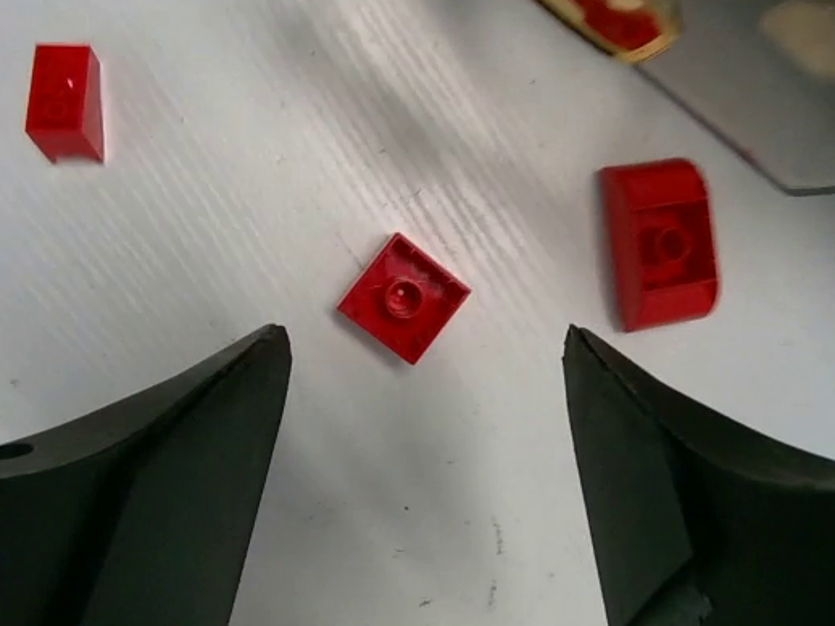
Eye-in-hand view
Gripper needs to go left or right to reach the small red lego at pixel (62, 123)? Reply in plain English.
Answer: With respect to the fingers, the small red lego at pixel (62, 123) is located on the left.
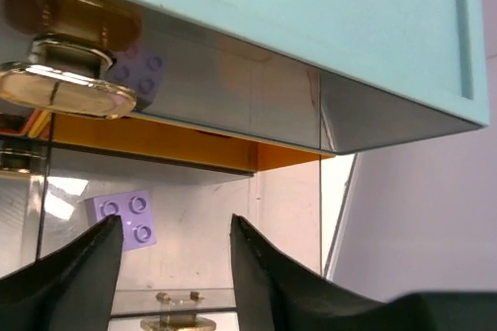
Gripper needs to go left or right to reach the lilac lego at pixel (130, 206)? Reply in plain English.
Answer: With respect to the fingers, the lilac lego at pixel (130, 206) is located on the left.
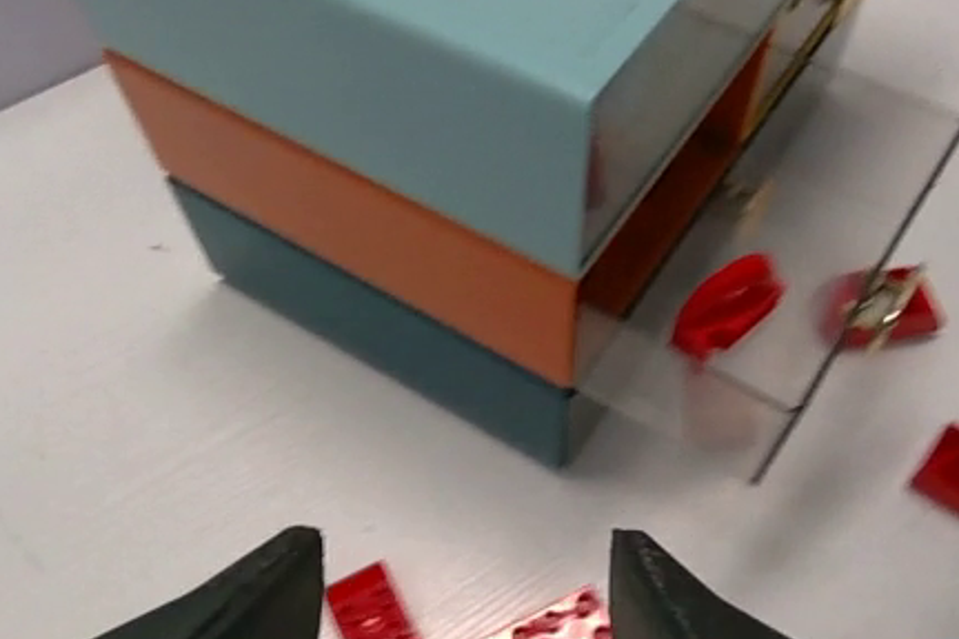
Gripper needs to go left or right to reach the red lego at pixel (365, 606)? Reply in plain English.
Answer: With respect to the fingers, the red lego at pixel (365, 606) is located on the left.
